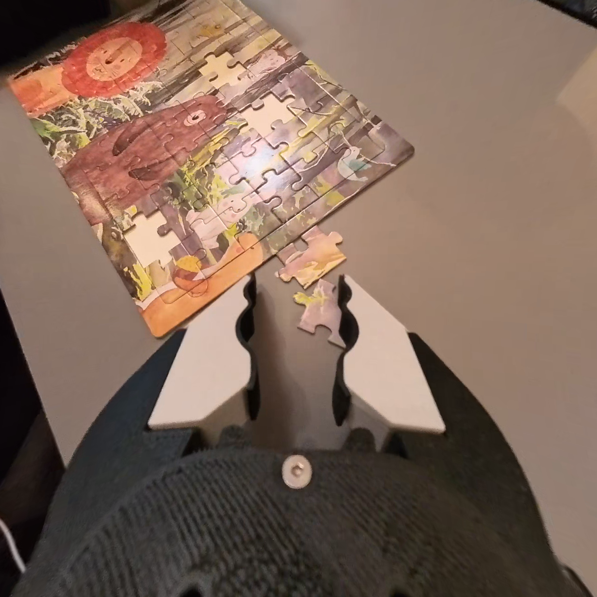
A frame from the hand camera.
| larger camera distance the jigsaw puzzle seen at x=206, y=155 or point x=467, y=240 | The jigsaw puzzle seen at x=206, y=155 |
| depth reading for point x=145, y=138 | 20.1 cm |
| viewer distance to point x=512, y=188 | 16.3 cm |
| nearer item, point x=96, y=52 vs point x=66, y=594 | Point x=66, y=594 |
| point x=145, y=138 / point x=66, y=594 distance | 25.4 cm |
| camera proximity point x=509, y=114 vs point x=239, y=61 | Point x=509, y=114 |
